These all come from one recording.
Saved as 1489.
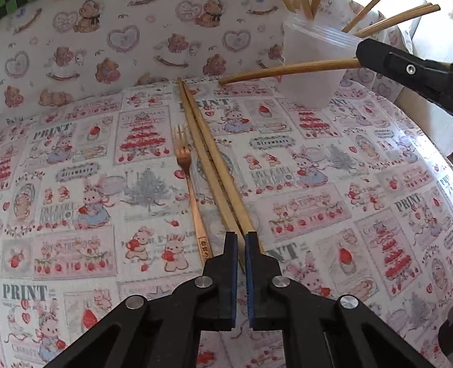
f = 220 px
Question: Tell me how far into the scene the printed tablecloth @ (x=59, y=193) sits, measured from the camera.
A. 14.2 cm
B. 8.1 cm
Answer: A. 14.2 cm

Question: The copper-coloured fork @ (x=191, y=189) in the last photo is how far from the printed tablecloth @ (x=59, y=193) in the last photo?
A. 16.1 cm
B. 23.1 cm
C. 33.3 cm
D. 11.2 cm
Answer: D. 11.2 cm

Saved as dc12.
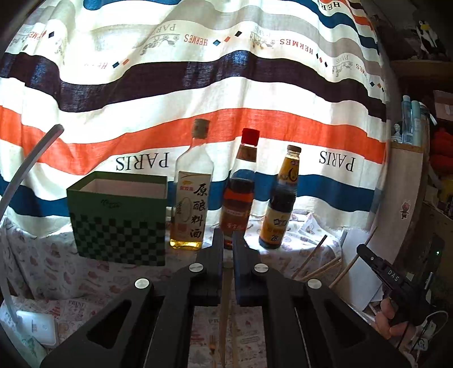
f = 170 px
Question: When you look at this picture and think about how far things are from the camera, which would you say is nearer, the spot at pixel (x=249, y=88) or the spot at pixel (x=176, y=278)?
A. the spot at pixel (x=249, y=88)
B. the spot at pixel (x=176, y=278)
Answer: B. the spot at pixel (x=176, y=278)

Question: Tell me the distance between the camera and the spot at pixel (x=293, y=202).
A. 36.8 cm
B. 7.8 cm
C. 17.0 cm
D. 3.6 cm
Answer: A. 36.8 cm

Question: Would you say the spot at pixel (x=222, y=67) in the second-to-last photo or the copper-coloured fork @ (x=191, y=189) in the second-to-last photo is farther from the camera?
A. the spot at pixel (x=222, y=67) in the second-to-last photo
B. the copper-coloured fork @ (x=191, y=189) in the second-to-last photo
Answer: A. the spot at pixel (x=222, y=67) in the second-to-last photo

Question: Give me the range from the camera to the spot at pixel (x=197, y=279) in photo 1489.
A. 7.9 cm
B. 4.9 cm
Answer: A. 7.9 cm

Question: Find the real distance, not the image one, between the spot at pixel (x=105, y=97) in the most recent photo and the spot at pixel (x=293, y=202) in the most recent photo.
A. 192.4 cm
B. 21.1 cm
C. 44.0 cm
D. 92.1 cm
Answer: C. 44.0 cm

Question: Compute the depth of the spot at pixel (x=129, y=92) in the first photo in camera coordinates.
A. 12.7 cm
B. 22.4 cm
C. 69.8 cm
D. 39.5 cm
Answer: B. 22.4 cm

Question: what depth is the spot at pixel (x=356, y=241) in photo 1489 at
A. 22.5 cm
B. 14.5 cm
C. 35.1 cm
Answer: B. 14.5 cm

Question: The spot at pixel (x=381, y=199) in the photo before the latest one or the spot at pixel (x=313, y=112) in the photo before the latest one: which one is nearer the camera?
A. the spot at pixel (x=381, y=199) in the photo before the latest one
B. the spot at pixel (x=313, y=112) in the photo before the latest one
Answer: A. the spot at pixel (x=381, y=199) in the photo before the latest one

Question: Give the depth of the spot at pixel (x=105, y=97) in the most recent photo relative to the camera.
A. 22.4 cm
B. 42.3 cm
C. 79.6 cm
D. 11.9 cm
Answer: A. 22.4 cm

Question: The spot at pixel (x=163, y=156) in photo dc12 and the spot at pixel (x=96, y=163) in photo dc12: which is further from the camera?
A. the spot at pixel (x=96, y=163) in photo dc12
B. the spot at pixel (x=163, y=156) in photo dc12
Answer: B. the spot at pixel (x=163, y=156) in photo dc12

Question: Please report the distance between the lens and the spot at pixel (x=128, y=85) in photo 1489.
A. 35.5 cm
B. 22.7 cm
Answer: B. 22.7 cm

